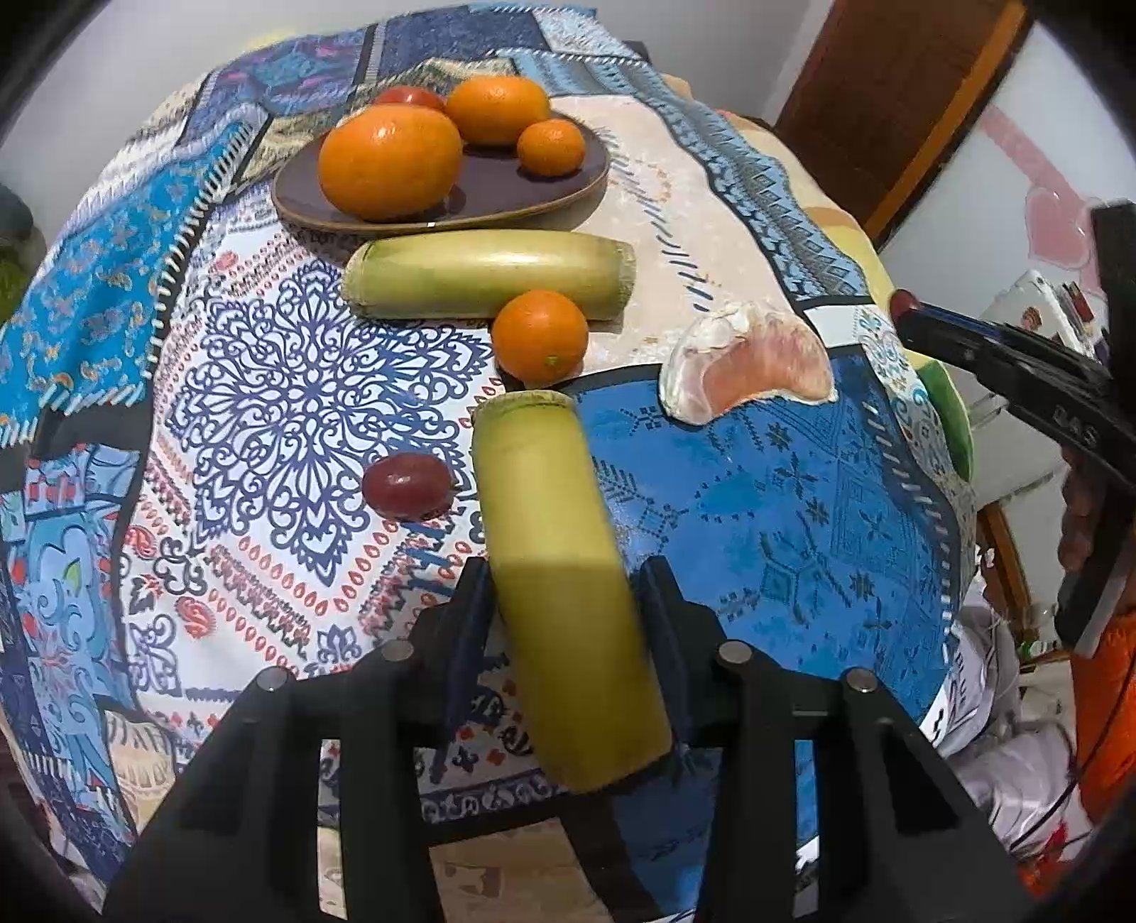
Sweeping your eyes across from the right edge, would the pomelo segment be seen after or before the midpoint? Before
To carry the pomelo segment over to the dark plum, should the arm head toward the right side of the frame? No
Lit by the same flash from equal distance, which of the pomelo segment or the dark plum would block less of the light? The dark plum
